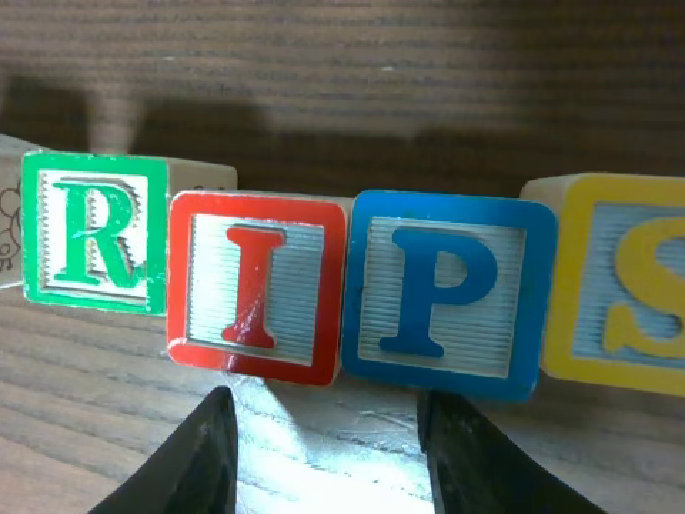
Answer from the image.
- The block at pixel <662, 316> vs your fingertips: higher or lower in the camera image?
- In the camera image, the block at pixel <662, 316> appears higher than the fingertips.
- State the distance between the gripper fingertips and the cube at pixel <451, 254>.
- The fingertips are 4.8 cm from the cube at pixel <451, 254>.
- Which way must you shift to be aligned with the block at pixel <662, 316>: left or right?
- My answer: right.
